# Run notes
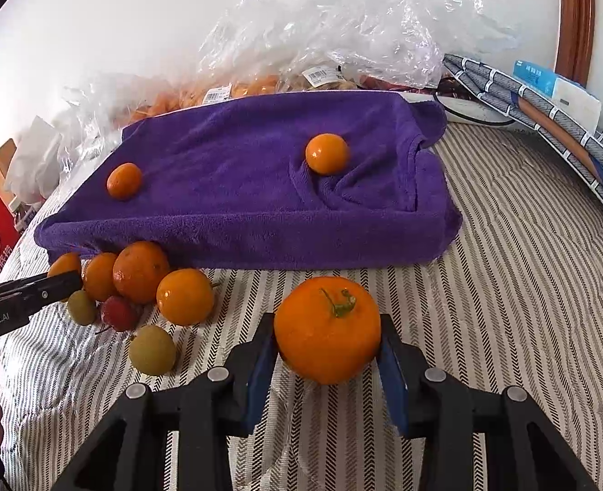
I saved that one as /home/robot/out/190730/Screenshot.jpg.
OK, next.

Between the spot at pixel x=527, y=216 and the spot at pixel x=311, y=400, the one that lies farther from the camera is the spot at pixel x=527, y=216.
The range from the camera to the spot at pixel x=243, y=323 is 0.149 m.
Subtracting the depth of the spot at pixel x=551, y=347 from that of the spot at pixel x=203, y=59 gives 0.280 m.
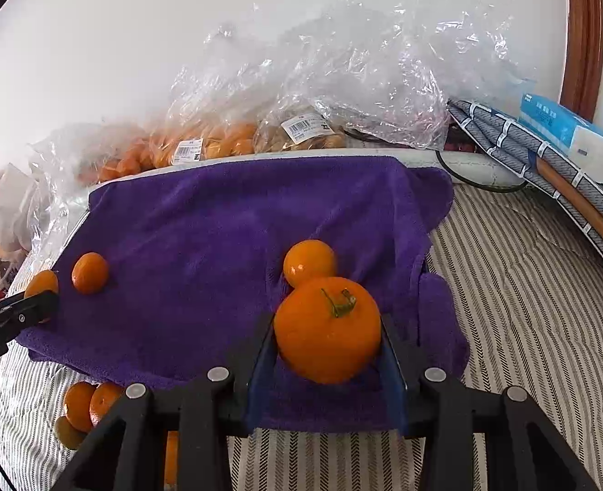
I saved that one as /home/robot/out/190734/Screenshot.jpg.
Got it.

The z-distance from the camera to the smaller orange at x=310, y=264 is 0.170 m.
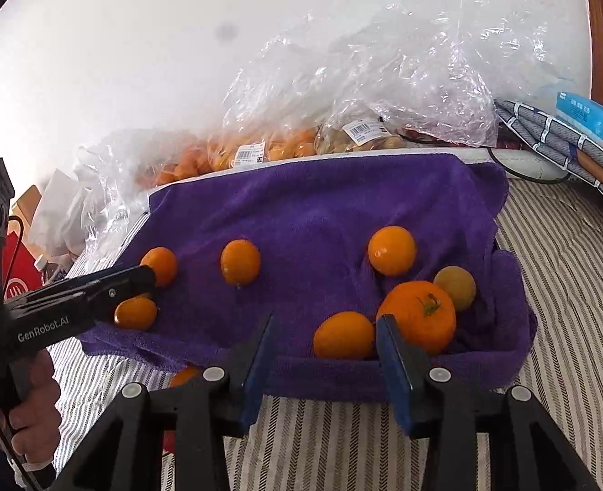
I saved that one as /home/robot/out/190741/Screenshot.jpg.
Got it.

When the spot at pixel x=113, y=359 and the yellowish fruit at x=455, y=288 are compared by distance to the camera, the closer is the yellowish fruit at x=455, y=288.
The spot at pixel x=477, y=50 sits 0.184 m from the camera.
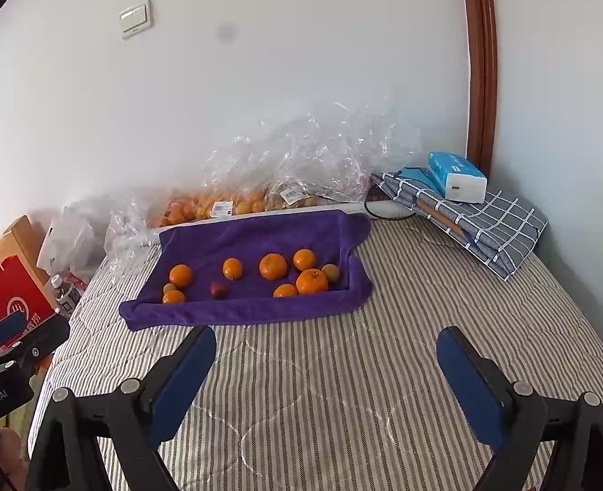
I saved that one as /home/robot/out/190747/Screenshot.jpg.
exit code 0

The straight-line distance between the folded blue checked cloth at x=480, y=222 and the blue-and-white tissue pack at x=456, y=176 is 0.104 m.
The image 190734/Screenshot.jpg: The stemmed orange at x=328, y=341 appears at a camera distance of 0.094 m.
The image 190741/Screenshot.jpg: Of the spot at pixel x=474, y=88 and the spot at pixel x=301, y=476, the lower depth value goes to the spot at pixel x=301, y=476.
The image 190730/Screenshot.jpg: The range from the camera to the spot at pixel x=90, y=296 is 0.159 m.
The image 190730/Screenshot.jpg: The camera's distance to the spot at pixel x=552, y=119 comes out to 0.178 m.
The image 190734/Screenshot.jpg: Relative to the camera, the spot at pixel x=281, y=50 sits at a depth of 0.306 m.
